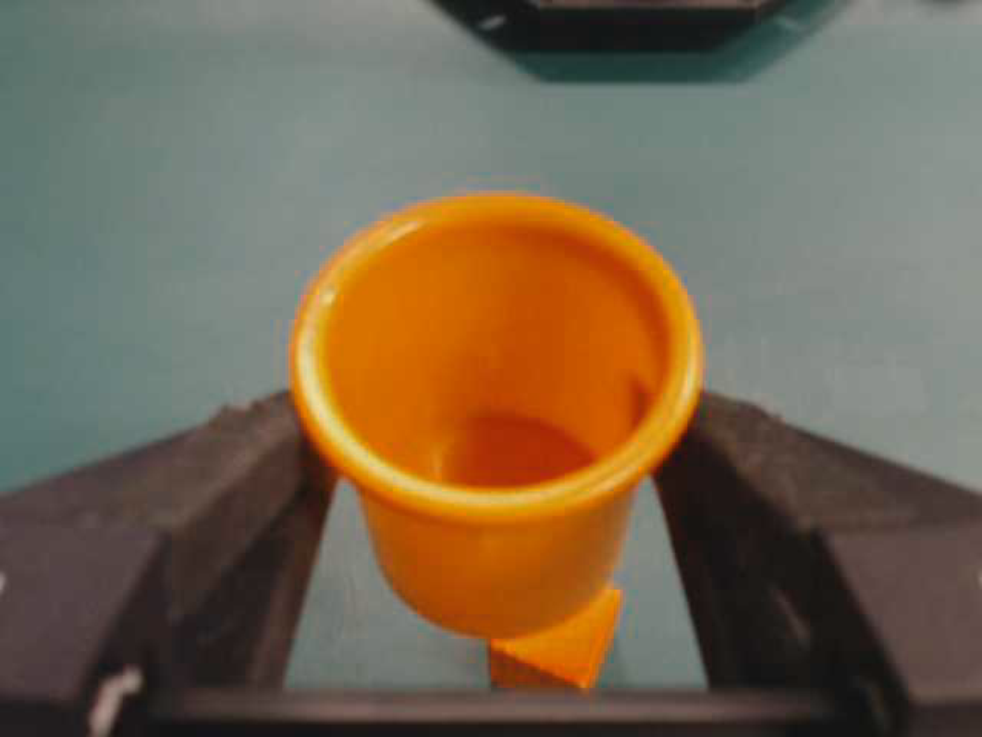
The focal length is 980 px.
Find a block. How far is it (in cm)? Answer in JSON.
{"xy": [562, 645], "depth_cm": 20.3}
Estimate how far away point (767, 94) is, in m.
0.38
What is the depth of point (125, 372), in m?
0.31
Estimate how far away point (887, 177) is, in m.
0.35
